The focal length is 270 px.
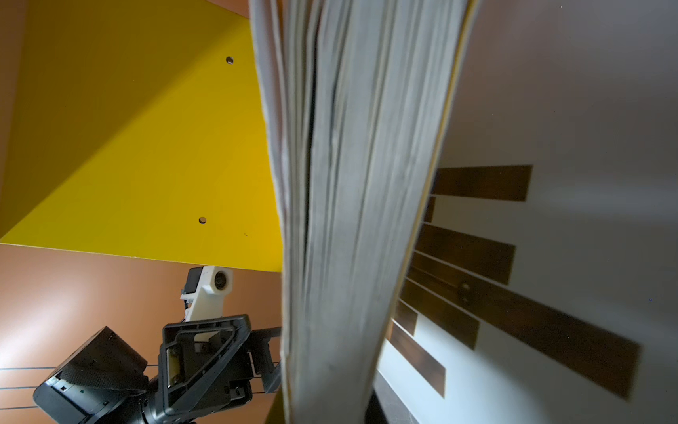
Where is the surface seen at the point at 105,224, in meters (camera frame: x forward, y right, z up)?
(0.196, -0.180, -0.009)

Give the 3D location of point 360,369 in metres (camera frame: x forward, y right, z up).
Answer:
(0.063, 0.005, -0.035)

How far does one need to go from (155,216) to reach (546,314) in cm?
24.6

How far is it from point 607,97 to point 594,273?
0.041 m

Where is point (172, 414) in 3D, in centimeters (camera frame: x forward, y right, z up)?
(19.5, -12.7, -14.4)

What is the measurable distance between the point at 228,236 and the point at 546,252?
0.722ft

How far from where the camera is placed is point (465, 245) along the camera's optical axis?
0.342 feet

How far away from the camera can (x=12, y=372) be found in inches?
17.53

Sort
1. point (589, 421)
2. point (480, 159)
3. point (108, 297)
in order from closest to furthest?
point (589, 421) → point (480, 159) → point (108, 297)

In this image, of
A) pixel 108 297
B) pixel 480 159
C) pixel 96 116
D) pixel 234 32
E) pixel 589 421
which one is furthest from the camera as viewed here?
pixel 108 297

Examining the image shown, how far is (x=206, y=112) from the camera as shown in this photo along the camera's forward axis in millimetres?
215

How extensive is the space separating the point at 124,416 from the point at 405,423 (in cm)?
31.3

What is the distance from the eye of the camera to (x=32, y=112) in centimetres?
17.2

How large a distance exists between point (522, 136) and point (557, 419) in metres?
0.075

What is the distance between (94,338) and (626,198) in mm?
380

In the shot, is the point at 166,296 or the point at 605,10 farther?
the point at 166,296

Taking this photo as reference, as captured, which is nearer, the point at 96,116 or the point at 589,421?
the point at 589,421

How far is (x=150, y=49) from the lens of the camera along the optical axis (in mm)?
196

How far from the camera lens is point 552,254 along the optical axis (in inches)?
3.05

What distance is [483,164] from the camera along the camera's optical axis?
102 mm

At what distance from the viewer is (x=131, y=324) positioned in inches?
20.01

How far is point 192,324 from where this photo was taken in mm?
225

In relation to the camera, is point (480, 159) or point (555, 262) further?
point (480, 159)
